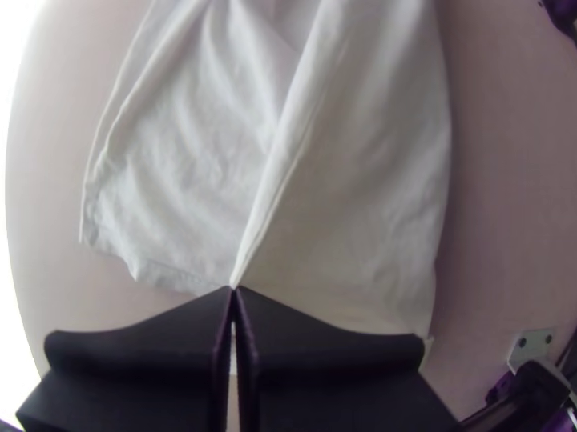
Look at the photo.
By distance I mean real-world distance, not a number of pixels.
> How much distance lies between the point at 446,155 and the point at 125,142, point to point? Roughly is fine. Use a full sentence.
The straight-line distance between the point at 446,155 and the point at 125,142 is 0.24 m.
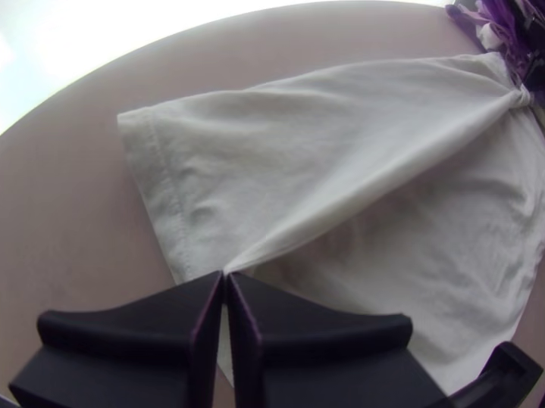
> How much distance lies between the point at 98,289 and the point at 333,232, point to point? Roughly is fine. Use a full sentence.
The straight-line distance between the point at 98,289 and the point at 333,232 is 0.15 m.
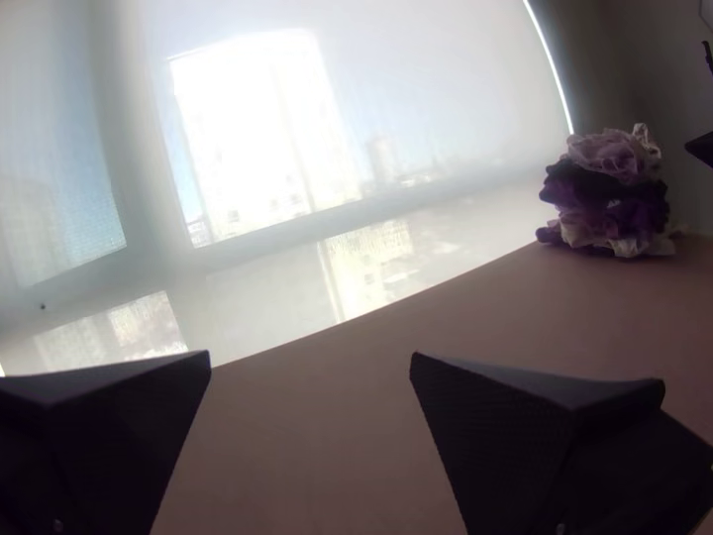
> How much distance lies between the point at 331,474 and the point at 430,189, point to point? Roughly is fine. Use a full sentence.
The straight-line distance between the point at 331,474 and the point at 430,189 is 0.68 m.
